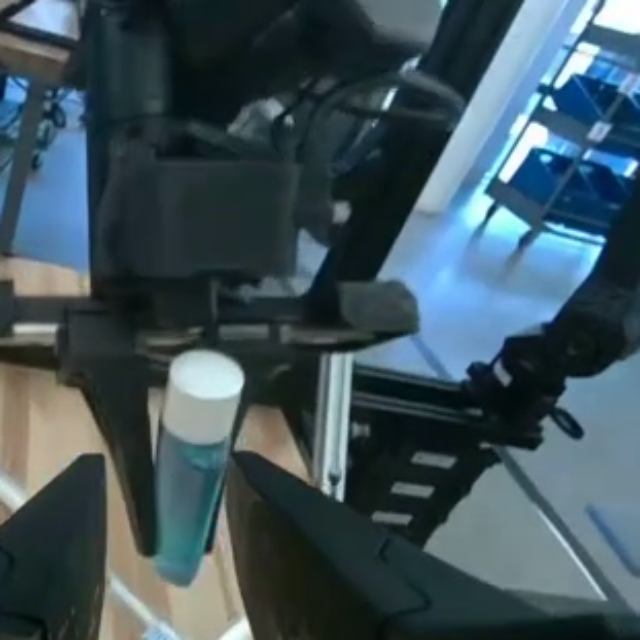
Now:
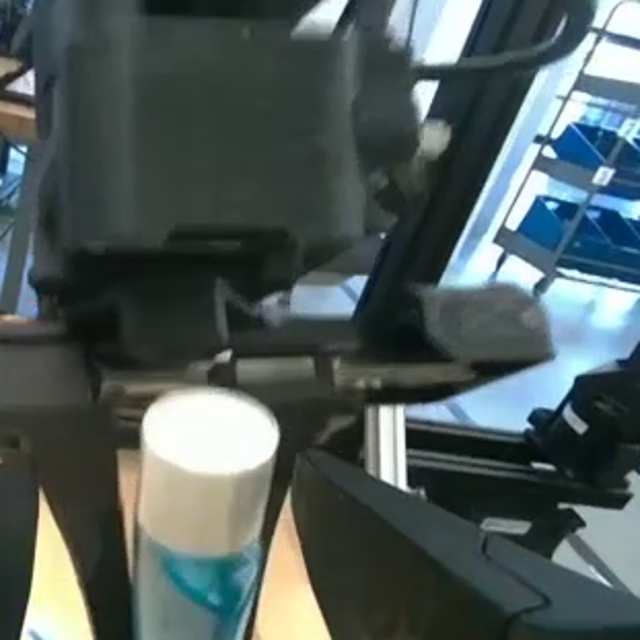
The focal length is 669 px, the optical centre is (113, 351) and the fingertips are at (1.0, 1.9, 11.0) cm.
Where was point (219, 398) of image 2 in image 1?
[213, 357]
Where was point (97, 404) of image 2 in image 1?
[135, 353]
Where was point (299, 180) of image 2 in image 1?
[262, 245]
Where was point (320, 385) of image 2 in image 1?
[271, 344]
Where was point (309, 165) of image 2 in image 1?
[268, 238]
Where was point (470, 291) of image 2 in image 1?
[373, 285]
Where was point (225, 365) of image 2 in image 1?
[212, 329]
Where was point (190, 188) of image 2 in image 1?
[202, 250]
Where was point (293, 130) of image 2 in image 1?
[259, 221]
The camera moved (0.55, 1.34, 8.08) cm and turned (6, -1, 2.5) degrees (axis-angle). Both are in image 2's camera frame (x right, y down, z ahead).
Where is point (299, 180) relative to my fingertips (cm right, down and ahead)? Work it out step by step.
Same point in image 1: (262, 245)
Lens distortion: small
Without the rotation = (262, 245) rotated by (-6, 1, -2.5) degrees = (269, 309)
Shift in y = 309 − 180 = 129 px
Pixels from centre = 309 − 351 = -42 px
Depth = (focal length × move down − pixels from centre × move ahead) ÷ shift = (669 × 1.34 − (-42) × 8.08) ÷ 129 = (896.46 − (-339.36)) ÷ 129 = 1235.82 ÷ 129 = 9.6 cm
Right of the camera = (x − centre x) × depth ÷ focal length = (299 − 113) × 9.6 ÷ 669 = 2.7 cm
Down from the camera = (y − centre y) × depth ÷ focal length = (180 − 351) × 9.6 ÷ 669 = -2.5 cm
From the fingertips = (right, down, depth) − fingertips = (2.7, -2.5, 9.6) − (1.0, 1.9, 11.0) = (1.7, -4.4, -1.4) cm
Between the fingers? no
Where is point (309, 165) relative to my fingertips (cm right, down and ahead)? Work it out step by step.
Same point in image 1: (268, 238)
Lens distortion: small
Without the rotation = (268, 238) rotated by (-6, 1, -2.5) degrees = (275, 302)
Shift in y = 302 − 165 = 137 px
Pixels from centre = 302 − 351 = -49 px
Depth = (focal length × move down − pixels from centre × move ahead) ÷ shift = (669 × 1.34 − (-49) × 8.08) ÷ 137 = (896.46 − (-395.92)) ÷ 137 = 1292.38 ÷ 137 = 9.4 cm
Right of the camera = (x − centre x) × depth ÷ focal length = (309 − 113) × 9.4 ÷ 669 = 2.8 cm
Down from the camera = (y − centre y) × depth ÷ focal length = (165 − 351) × 9.4 ÷ 669 = -2.6 cm
From the fingertips = (right, down, depth) − fingertips = (2.8, -2.6, 9.4) − (1.0, 1.9, 11.0) = (1.8, -4.5, -1.6) cm
Between the fingers? no
